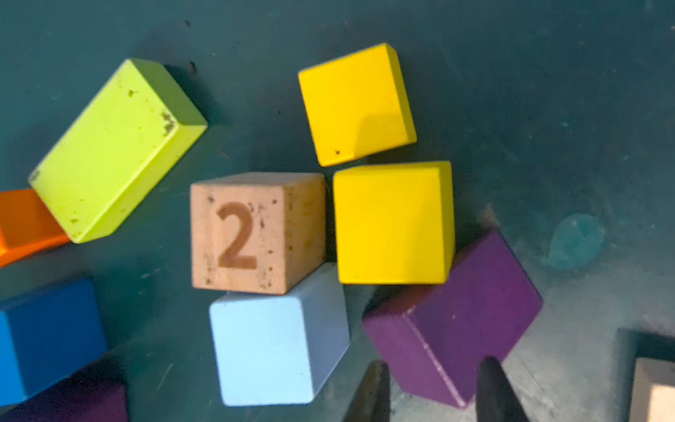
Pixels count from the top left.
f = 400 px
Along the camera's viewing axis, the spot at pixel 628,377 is one hundred nineteen millimetres out.
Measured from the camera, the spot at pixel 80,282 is one hundred eighty-four millimetres away.
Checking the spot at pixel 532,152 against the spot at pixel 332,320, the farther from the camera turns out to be the spot at pixel 332,320.
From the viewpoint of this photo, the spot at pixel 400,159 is one hundred thirty-five millimetres away.
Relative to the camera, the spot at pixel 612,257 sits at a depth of one hundred sixteen millimetres.
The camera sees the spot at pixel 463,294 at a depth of one hundred sixteen millimetres.
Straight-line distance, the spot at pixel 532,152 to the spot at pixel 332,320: eighty-two millimetres.
